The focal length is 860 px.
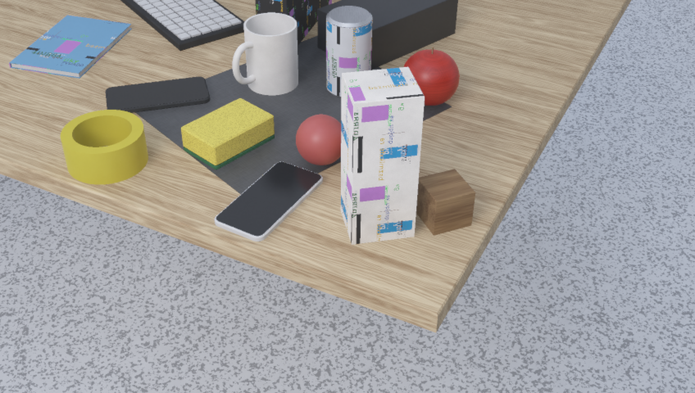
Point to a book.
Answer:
[71,47]

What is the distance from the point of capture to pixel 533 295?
1934 mm

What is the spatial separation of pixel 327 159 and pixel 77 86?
443 mm

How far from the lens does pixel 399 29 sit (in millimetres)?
1346

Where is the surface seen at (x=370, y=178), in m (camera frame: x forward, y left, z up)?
(0.959, -0.026, 0.020)

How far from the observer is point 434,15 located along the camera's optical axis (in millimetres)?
1390

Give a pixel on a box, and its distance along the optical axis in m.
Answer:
(398,25), 1.341 m

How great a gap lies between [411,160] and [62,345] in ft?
3.719

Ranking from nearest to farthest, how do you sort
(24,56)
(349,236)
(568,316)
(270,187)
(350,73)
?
(350,73) → (349,236) → (270,187) → (24,56) → (568,316)

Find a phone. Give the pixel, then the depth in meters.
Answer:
(157,95), 1.264 meters

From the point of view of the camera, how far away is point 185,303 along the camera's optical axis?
6.248ft

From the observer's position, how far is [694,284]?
1969 millimetres

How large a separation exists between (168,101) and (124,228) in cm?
93.1

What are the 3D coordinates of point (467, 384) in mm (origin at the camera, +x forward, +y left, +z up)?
(1729, -241, -378)

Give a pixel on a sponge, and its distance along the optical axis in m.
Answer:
(228, 133), 1.131 m

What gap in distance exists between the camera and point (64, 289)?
6.352 feet

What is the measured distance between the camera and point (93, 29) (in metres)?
1.429

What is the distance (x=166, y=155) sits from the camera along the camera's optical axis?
3.795 ft

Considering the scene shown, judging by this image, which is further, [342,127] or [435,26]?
[435,26]

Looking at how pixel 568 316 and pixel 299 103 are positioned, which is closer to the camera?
pixel 299 103

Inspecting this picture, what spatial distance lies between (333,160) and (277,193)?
0.091 m
